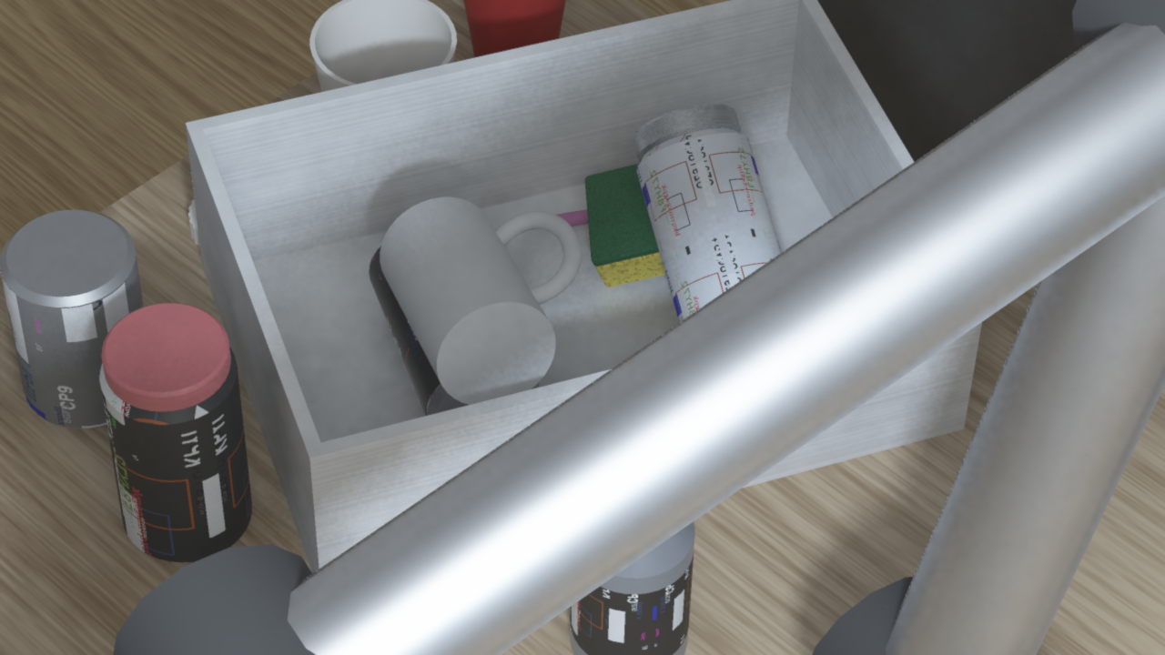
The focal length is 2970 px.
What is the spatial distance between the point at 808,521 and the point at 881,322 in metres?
0.54

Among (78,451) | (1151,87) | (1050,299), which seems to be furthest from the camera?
(78,451)

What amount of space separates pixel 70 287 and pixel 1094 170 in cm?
67.6

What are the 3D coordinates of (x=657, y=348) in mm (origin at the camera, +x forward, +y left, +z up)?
(1127, -29, -8)

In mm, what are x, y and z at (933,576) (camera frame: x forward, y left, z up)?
(1341, -159, -113)

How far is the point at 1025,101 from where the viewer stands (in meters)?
1.14

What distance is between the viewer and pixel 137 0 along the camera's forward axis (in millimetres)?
3076

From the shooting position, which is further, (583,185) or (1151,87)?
(583,185)

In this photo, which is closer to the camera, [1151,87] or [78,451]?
[1151,87]

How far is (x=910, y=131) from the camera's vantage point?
2173mm

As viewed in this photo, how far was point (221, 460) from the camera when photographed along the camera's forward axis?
61.69 inches

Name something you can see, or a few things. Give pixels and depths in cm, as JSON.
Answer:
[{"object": "can", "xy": [67, 308], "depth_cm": 160.3}, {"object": "jar", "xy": [176, 432], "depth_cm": 153.2}]

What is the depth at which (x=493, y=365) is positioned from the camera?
1.56 meters

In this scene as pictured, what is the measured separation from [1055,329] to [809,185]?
592 mm

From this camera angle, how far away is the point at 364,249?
1.78 m

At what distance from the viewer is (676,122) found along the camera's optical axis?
1.67 meters

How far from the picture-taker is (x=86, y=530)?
1634mm

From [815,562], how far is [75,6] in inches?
64.89
